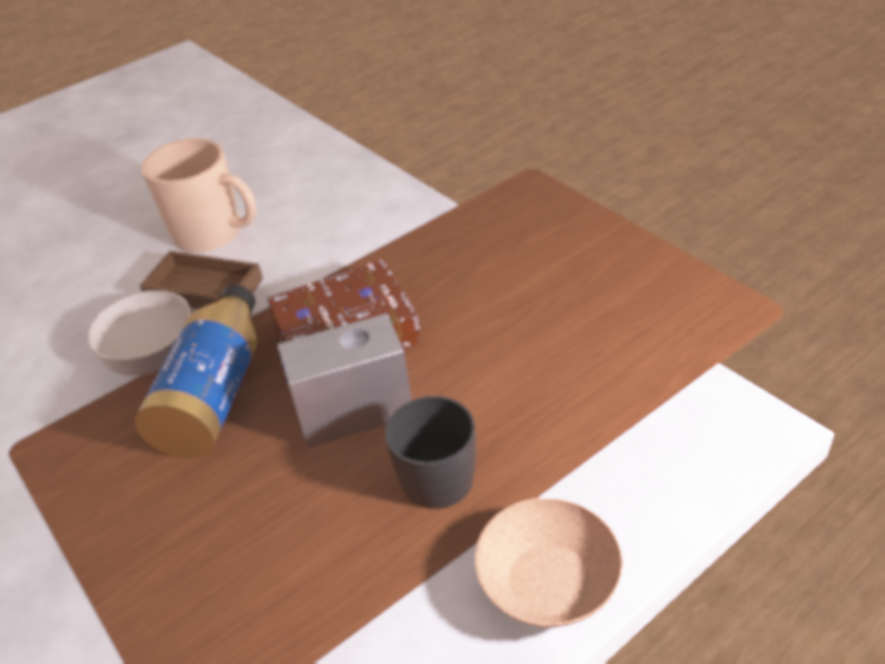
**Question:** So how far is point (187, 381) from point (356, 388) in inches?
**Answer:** Approximately 5.0 in

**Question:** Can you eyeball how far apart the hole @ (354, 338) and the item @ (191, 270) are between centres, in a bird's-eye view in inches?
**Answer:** Approximately 9.0 in

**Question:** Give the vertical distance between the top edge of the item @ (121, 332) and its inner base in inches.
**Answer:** Approximately 0.7 in

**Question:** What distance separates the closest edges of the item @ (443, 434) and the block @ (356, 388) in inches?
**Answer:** Approximately 1.4 in

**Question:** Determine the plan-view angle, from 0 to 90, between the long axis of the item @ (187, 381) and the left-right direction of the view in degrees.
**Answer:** Approximately 81 deg

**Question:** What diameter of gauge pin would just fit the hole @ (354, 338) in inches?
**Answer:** Approximately 0.9 in

